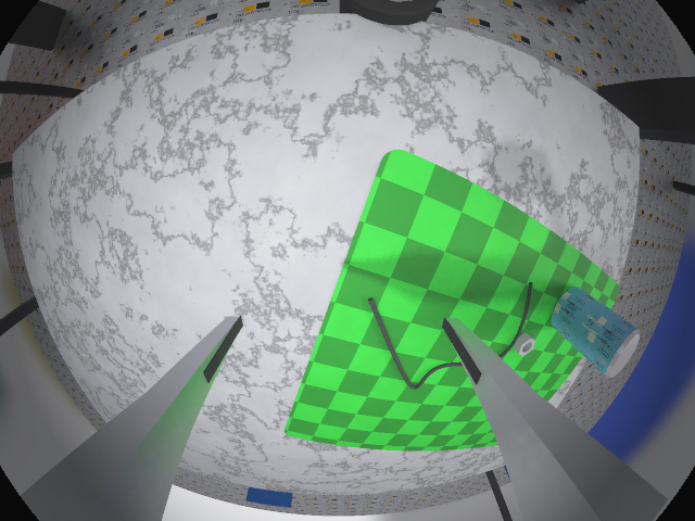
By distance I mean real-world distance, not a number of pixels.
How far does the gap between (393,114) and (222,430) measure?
492mm

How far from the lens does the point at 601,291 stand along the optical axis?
0.814ft

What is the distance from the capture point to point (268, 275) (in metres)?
0.223

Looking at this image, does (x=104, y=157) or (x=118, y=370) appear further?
(x=118, y=370)

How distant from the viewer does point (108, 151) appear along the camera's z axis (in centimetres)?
17.0

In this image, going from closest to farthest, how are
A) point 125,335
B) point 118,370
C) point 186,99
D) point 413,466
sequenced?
point 186,99 → point 125,335 → point 118,370 → point 413,466

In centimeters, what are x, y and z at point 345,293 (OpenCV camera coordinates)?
(-0.2, 3.1, 23.1)

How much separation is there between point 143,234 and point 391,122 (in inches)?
10.53

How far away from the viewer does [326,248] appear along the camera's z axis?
0.216 m

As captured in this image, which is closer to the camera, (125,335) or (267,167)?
(267,167)

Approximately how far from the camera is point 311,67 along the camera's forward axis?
0.536ft

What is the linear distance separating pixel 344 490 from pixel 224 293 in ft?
1.777

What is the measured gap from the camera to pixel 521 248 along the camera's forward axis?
220 mm

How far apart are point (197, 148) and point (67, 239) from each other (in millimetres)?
280

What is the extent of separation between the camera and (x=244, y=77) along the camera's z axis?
0.533 ft

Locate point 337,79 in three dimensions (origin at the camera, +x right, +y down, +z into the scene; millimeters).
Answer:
(-8, -147, 168)

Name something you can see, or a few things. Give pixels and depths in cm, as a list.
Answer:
- nut (521, 342): 25.2 cm
- can (595, 331): 17.2 cm

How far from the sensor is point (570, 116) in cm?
17.0
